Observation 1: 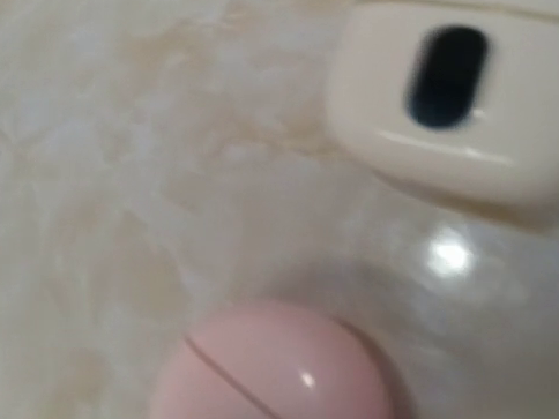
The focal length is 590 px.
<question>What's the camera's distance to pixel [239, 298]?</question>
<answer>132mm</answer>
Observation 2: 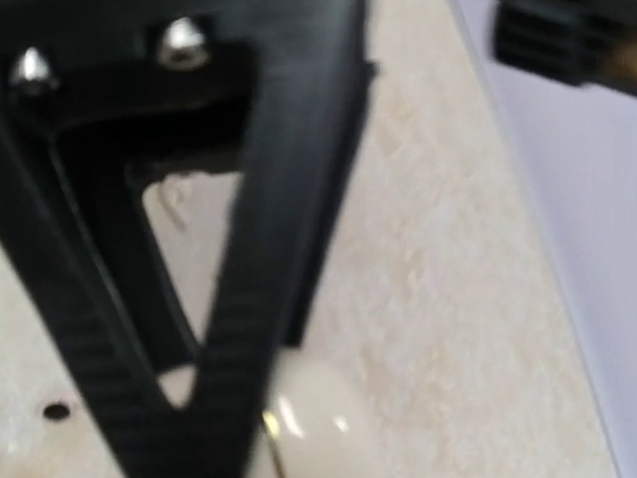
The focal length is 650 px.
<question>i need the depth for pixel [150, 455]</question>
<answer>89mm</answer>
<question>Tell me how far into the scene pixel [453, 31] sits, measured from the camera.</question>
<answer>701mm</answer>
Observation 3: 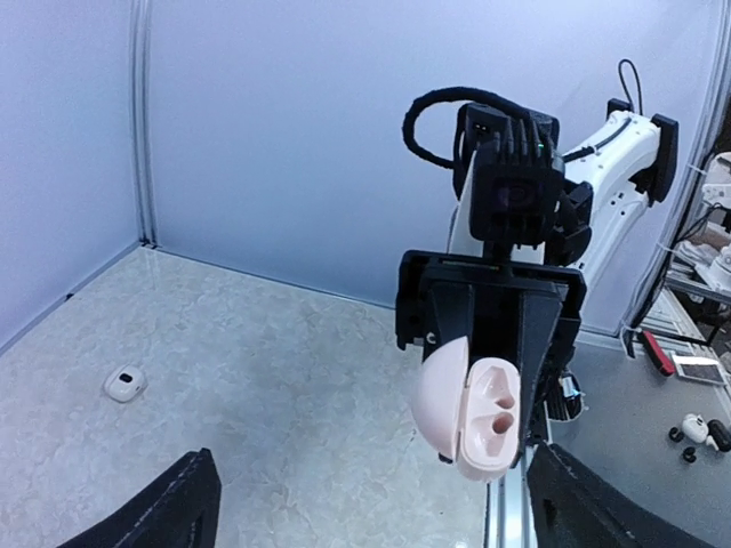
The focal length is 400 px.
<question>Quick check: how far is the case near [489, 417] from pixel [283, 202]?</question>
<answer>651mm</answer>
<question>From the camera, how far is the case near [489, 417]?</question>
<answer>131mm</answer>
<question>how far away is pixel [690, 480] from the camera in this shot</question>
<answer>396mm</answer>
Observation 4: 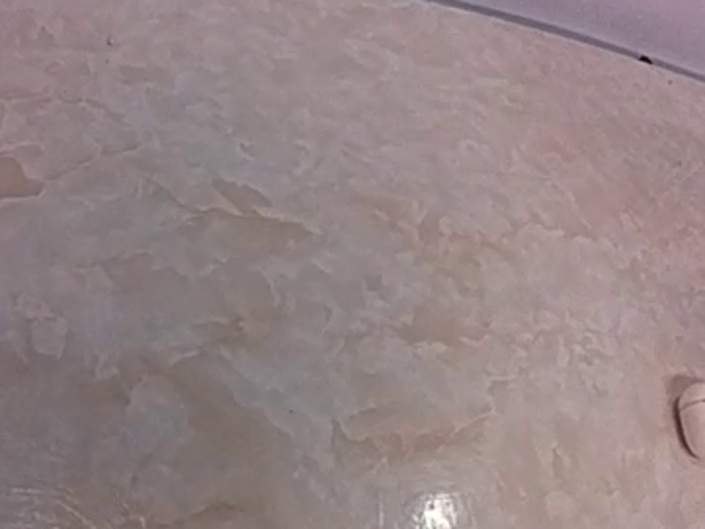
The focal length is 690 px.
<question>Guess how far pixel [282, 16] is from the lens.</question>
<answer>410mm</answer>
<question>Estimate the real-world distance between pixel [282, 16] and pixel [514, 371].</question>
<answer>253mm</answer>
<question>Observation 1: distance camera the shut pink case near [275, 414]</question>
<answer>101mm</answer>
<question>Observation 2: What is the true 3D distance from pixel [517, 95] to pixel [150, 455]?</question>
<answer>690mm</answer>
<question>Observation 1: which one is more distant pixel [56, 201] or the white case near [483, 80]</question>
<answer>pixel [56, 201]</answer>
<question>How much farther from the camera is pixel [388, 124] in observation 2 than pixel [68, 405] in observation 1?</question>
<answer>395mm</answer>
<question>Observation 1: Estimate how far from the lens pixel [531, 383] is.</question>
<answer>99mm</answer>
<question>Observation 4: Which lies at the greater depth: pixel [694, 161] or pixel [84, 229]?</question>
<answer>pixel [694, 161]</answer>
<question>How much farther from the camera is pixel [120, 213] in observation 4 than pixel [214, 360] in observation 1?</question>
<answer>173mm</answer>
